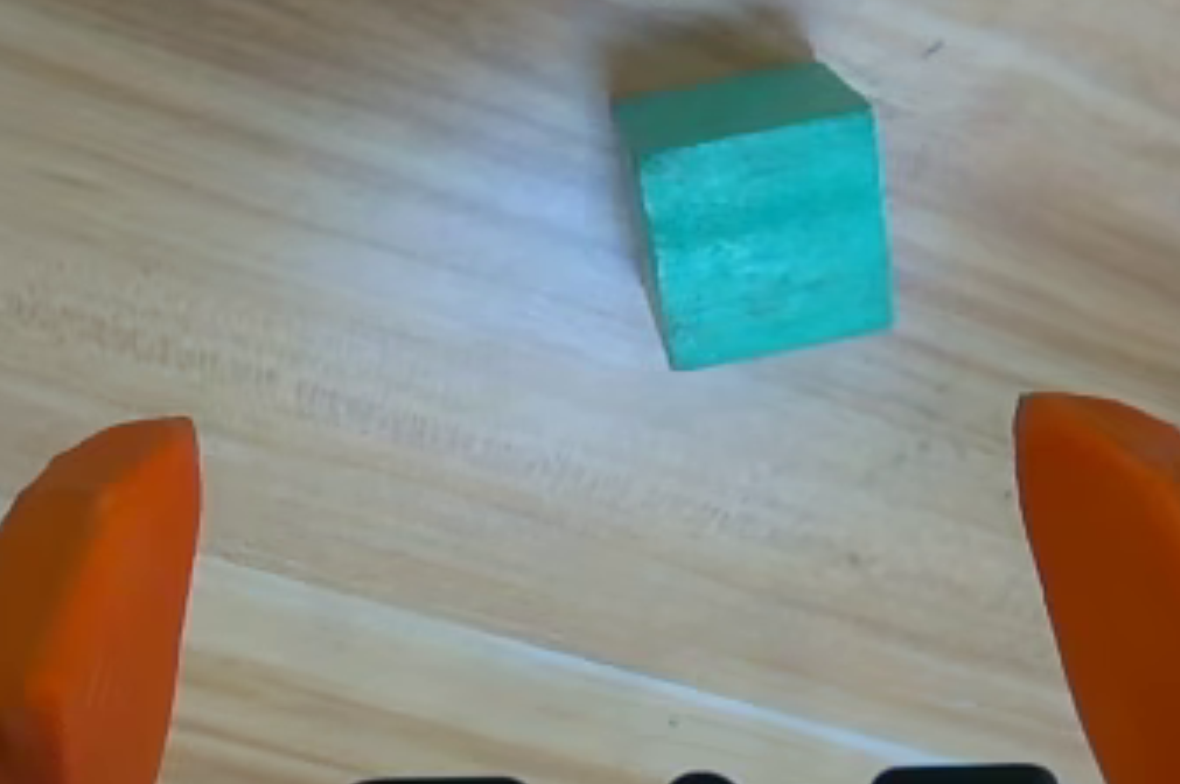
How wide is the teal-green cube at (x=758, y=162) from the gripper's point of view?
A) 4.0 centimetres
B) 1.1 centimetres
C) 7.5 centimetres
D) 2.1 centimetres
A)
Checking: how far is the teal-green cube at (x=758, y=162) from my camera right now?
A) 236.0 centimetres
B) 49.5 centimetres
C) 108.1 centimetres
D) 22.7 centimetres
D)
